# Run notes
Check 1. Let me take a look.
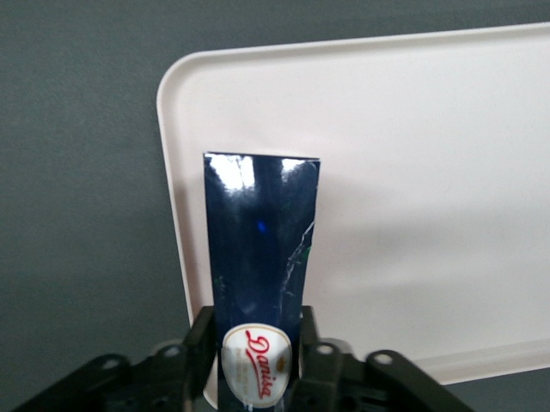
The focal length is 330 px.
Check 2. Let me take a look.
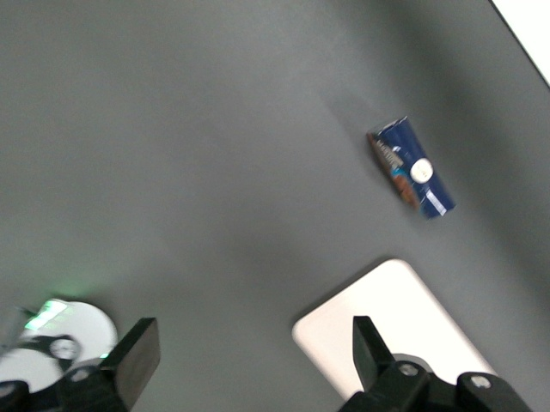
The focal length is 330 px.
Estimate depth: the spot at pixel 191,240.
57.4 centimeters
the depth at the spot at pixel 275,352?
60.8 centimeters
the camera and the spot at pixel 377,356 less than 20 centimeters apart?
Yes
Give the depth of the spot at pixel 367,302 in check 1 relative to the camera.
23.4 centimeters
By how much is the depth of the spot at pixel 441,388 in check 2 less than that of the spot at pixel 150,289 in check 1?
11.9 centimeters
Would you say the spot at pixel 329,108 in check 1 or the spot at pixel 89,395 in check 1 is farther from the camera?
The spot at pixel 329,108 in check 1
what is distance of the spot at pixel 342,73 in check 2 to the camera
51.0 centimeters
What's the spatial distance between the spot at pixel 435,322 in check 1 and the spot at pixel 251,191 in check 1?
19.6 centimeters
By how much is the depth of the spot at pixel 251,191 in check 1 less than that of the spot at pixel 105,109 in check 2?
41.9 centimeters
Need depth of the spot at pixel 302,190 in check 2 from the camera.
54.8 centimeters
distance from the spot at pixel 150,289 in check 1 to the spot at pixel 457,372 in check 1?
23.2 centimeters
